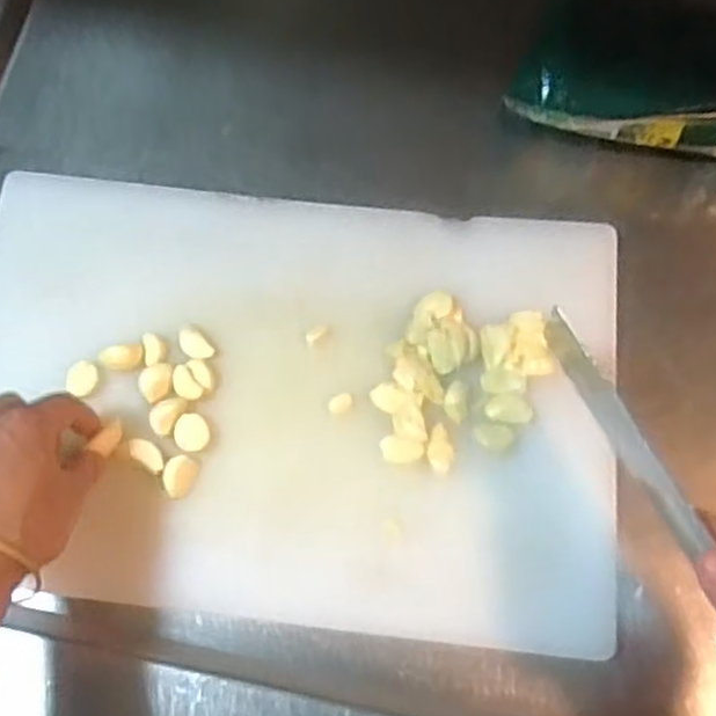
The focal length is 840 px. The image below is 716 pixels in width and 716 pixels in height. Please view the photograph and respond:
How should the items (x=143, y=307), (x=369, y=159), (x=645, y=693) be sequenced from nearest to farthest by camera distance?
(x=645, y=693) → (x=143, y=307) → (x=369, y=159)

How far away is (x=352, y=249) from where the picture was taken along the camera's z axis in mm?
617

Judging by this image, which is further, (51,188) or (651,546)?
(51,188)

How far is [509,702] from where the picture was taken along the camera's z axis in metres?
0.521

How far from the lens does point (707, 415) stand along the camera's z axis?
60.7cm

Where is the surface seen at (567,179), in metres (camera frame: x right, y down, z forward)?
(0.160, -0.137, 0.670)

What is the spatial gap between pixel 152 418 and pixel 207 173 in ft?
0.690

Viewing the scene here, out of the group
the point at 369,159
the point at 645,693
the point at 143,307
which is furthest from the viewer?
the point at 369,159

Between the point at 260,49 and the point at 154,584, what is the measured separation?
42.9 centimetres

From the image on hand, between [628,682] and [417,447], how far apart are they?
0.197 m

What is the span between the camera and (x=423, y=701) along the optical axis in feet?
1.707

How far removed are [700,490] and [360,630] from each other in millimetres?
249

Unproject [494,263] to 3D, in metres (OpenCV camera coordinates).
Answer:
(0.096, -0.066, 0.609)

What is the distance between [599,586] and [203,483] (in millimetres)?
261

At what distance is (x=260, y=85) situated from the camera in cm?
67.8

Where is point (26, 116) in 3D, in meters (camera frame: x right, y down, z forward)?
(-0.262, -0.190, 0.660)

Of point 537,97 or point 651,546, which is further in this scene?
point 537,97

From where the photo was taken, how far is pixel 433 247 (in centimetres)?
61.6

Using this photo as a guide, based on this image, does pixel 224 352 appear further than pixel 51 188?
No

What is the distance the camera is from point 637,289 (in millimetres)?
639

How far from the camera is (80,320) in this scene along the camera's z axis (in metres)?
0.600

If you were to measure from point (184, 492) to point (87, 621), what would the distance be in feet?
0.375

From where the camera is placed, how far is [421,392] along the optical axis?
1.887ft
